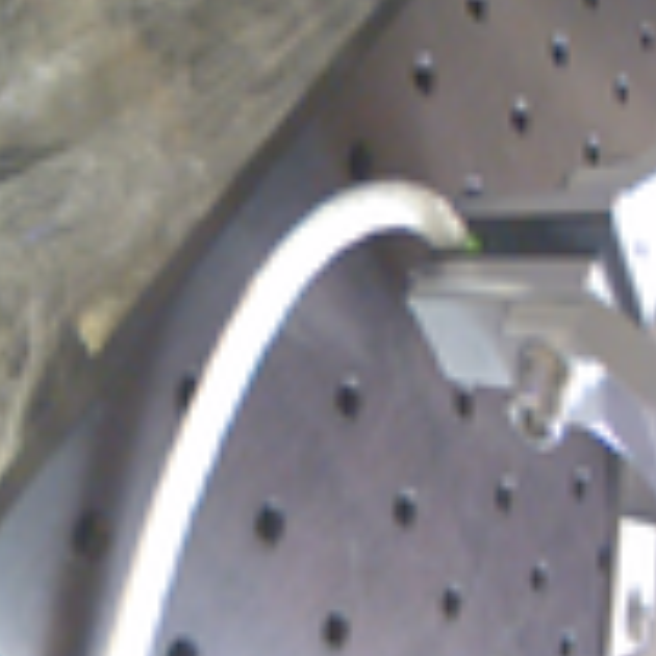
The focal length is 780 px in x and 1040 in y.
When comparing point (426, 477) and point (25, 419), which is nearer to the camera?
point (426, 477)

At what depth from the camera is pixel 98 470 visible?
118 mm

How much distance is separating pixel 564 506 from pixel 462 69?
0.092 meters

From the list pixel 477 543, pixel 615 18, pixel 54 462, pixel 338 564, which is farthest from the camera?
pixel 615 18

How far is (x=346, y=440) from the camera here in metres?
0.150

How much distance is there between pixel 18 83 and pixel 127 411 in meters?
0.138

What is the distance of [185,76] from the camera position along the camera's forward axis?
0.264m

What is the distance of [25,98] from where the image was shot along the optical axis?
225mm

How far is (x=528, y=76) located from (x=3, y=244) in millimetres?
155

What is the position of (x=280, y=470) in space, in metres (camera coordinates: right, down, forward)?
(-0.009, 0.019, 0.140)

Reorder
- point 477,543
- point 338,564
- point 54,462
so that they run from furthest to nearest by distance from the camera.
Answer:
point 477,543 > point 338,564 > point 54,462

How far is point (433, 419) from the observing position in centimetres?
16.7

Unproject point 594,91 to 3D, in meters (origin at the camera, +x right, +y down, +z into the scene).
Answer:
(0.076, -0.050, 0.209)

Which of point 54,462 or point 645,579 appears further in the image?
point 645,579

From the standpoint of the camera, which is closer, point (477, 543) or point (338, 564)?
point (338, 564)

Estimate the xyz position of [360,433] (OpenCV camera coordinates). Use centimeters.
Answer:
(0.6, 1.6, 15.3)

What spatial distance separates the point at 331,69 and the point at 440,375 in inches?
2.14

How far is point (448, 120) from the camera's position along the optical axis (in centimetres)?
16.8

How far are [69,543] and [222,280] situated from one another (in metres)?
0.042

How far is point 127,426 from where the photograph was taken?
0.121 m

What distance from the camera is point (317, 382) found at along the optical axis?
0.145 metres

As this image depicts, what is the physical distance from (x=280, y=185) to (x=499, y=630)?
102 mm

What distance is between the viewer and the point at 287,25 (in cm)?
29.3
